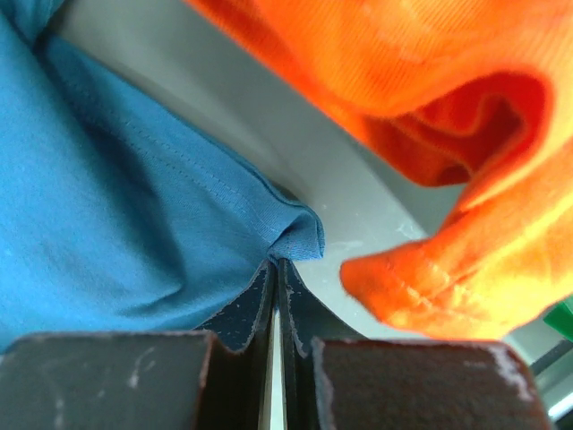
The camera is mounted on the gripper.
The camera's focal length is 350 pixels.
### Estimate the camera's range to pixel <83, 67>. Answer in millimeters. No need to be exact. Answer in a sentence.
From the lens, pixel <83, 67> is about 122 mm away.

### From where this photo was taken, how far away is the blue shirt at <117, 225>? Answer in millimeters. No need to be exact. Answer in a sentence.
From the viewpoint of this photo, the blue shirt at <117, 225> is 140 mm away.

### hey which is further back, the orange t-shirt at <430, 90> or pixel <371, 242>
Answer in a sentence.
In this photo, of the orange t-shirt at <430, 90> and pixel <371, 242>, the more distant one is pixel <371, 242>.

